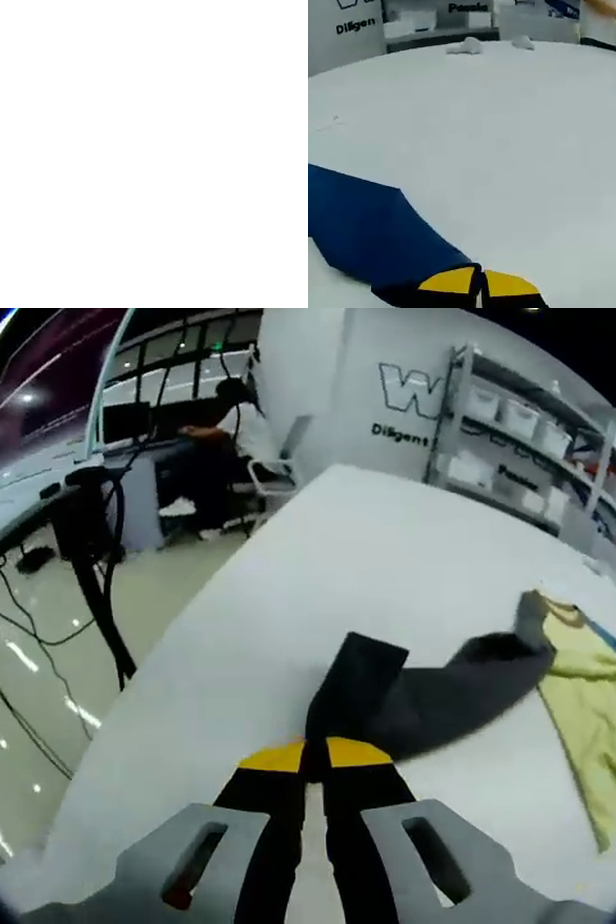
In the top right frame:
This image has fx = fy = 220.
Operator: The blue sleeve located at (352, 231) is how far from the camera? Measure in metres. Round it. Return JSON.
Robot: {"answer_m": 0.18}
Operator: For this photo, is the large white table located at (568, 166) or the surface at (389, 45) closer to the camera? Return JSON.
Robot: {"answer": "large white table located at (568, 166)"}
Operator: What's the range from the camera to the surface at (430, 152)? Measure in metres. Round it. Return JSON.
Robot: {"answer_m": 0.27}
Operator: Estimate how far from the lens the standing person located at (610, 0) is. Measure in metres. Round it. Return JSON.
Robot: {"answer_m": 0.84}
Operator: Report the depth value at the surface at (423, 37). Measure in metres. Round it. Return JSON.
Robot: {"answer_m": 1.74}
Operator: How much larger is the depth of the surface at (334, 178) than that of the surface at (523, 206)? Measure in metres. Round it. Return JSON.
Robot: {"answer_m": 0.04}
Operator: Report the depth value at the surface at (441, 138). Measure in metres. Round it. Return JSON.
Robot: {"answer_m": 0.30}
